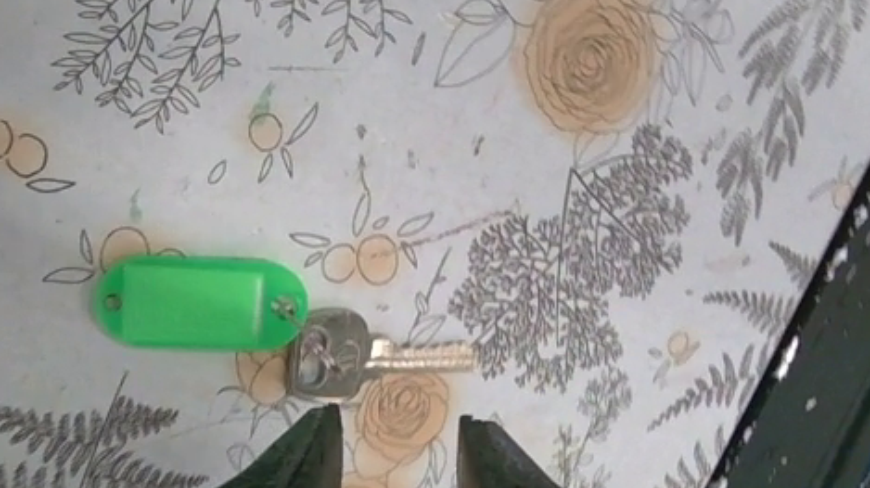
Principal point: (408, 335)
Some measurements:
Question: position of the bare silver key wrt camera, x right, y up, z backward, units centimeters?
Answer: (-1.7, -0.5, -20.6)

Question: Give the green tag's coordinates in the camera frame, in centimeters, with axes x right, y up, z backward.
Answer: (-5.4, 0.7, -18.5)

